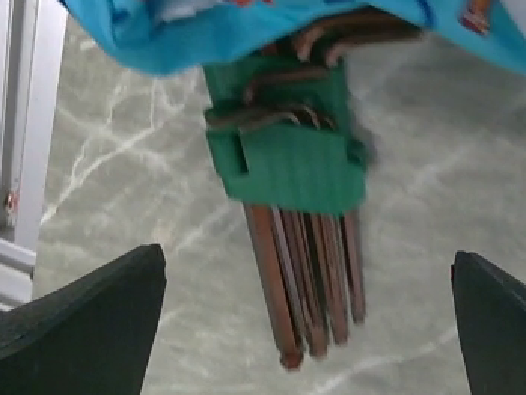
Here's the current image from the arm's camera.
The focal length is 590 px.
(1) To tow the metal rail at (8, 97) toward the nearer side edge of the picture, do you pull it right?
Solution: no
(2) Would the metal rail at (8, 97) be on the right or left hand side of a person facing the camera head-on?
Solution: right
